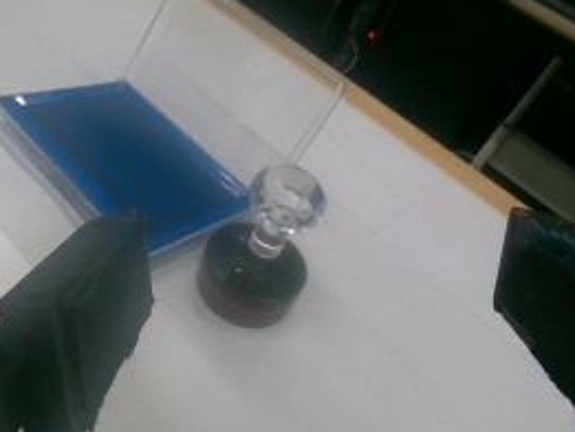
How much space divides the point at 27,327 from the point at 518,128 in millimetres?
1879

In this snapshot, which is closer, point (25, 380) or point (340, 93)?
point (25, 380)

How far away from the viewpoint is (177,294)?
9.17 inches

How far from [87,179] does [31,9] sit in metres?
0.227

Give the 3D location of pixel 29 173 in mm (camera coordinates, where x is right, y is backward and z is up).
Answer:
(-138, -255, 23)

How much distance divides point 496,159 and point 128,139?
174.3 cm

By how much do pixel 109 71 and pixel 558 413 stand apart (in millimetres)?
376

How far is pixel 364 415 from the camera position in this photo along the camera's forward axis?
8.74 inches

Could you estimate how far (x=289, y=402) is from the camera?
0.212m

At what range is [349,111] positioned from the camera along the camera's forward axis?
0.471 metres

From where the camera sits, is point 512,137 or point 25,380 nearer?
point 25,380

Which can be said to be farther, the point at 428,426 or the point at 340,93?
the point at 340,93

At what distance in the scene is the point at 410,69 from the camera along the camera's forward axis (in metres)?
2.025

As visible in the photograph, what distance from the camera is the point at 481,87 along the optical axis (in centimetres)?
175.2

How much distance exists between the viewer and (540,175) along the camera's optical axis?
1.704m

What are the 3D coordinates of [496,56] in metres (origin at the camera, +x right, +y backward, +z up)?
(0.737, -1.690, 0.563)

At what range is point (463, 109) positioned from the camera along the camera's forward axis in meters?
1.827

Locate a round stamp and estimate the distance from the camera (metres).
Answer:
[261, 256], 0.230 metres
